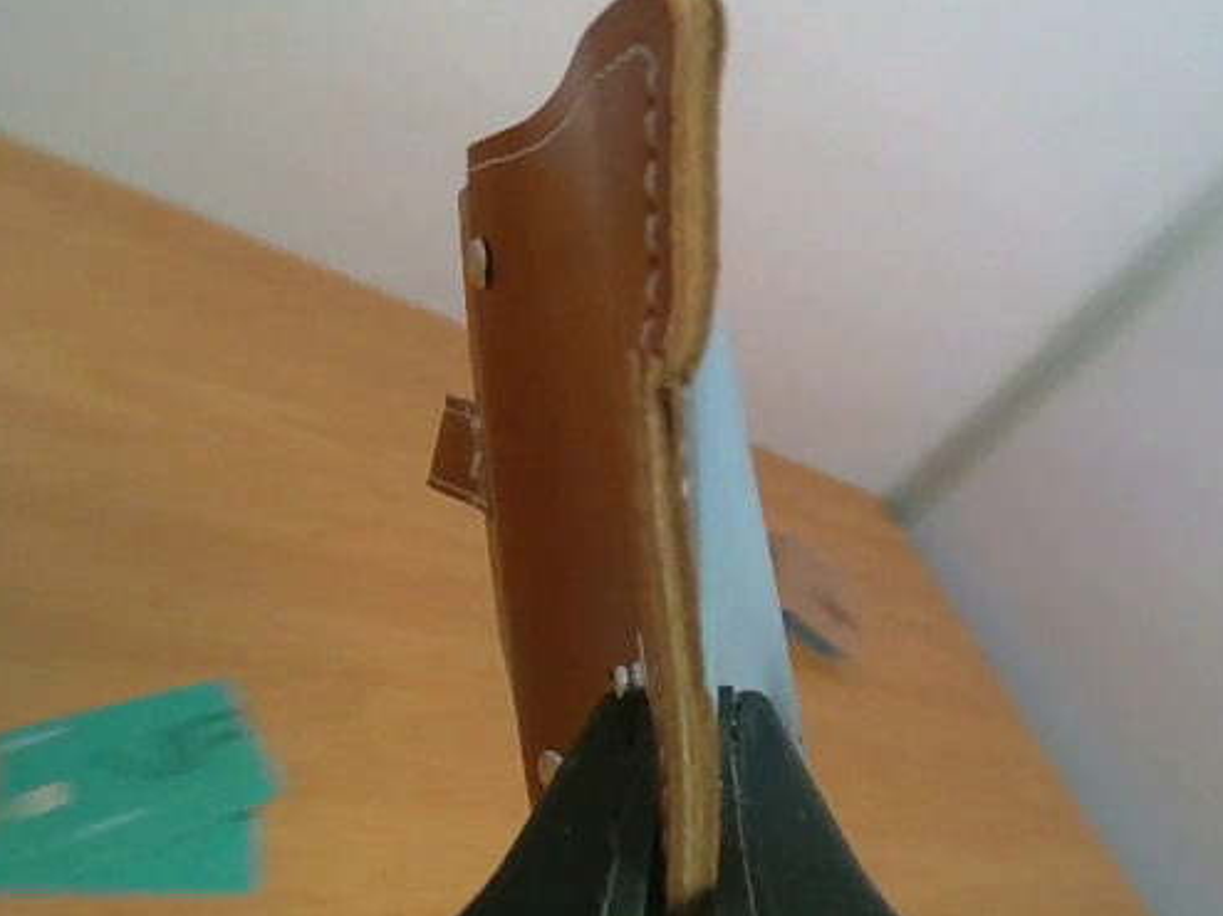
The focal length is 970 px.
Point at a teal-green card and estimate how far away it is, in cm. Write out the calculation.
Pixel: (134, 793)
Edge pixels: (121, 703), (124, 889)
Size in pixels = √((124 − 121)² + (889 − 703)²) = 186 px
Actual size ≈ 6.6 cm
Distance = focal length × actual size ÷ size in pixels = 970 × 6.6 ÷ 186 = 34.4 cm
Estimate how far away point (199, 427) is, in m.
0.476
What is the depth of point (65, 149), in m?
0.561
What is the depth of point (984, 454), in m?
1.021
